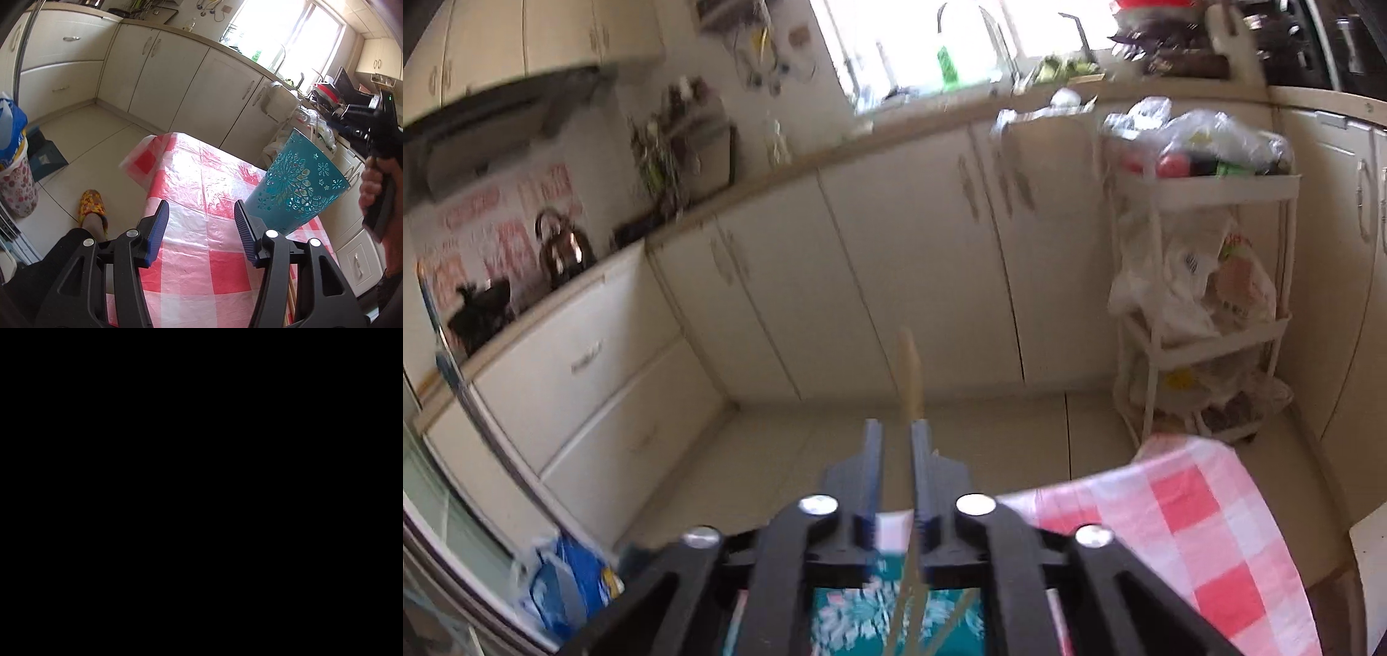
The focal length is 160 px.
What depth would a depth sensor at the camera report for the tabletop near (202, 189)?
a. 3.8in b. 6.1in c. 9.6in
c

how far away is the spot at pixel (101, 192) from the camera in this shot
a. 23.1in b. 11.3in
a

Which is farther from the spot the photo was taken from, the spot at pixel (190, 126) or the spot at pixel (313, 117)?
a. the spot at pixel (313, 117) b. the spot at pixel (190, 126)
b

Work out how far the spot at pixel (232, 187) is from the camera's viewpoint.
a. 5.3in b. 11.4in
b

